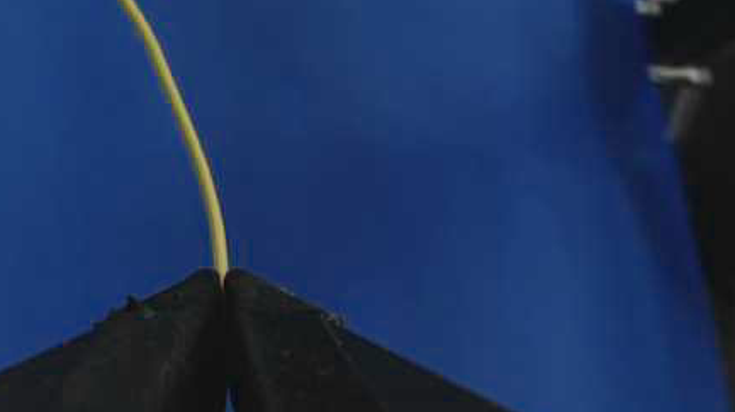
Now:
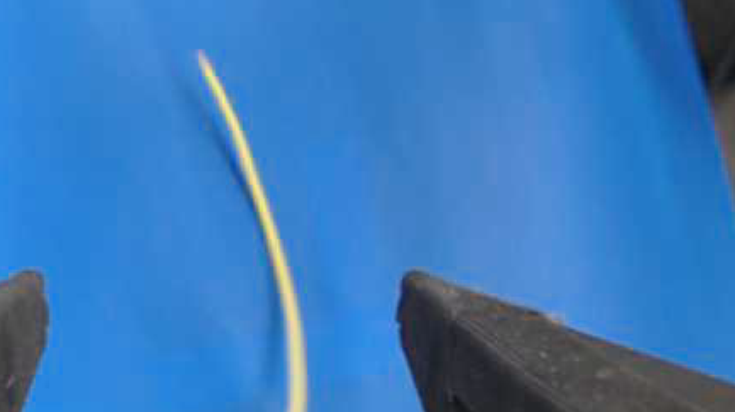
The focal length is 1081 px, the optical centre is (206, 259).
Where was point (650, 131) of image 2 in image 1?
[663, 310]
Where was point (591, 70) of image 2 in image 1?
[614, 248]
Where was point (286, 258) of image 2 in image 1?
hidden
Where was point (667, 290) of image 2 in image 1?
out of view
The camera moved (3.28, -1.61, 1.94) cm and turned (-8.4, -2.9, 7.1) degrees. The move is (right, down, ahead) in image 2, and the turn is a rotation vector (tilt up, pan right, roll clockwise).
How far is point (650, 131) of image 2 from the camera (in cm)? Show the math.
In image 1: (663, 310)
Lens distortion: small
Corrected for the turn = (663, 310) rotated by (8.4, 2.9, -7.1) degrees = (726, 88)
Shift in x = 726 - 650 = 76 px
Pixels from centre = 726 - 206 = 520 px
Depth = (focal length * move right - pixels from centre * move ahead) / shift = (1081 * 3.28 - 520 * 1.94) / 76 = (3545.68 - 1008.8) / 76 = 2536.88 / 76 = 33.4 cm
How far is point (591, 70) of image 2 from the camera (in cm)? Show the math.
In image 1: (614, 248)
Lens distortion: small
Corrected for the turn = (614, 248) rotated by (8.4, 2.9, -7.1) degrees = (670, 30)
Shift in x = 670 - 591 = 79 px
Pixels from centre = 670 - 206 = 464 px
Depth = (focal length * move right - pixels from centre * move ahead) / shift = (1081 * 3.28 - 464 * 1.94) / 79 = (3545.68 - 900.16) / 79 = 2645.52 / 79 = 33.5 cm
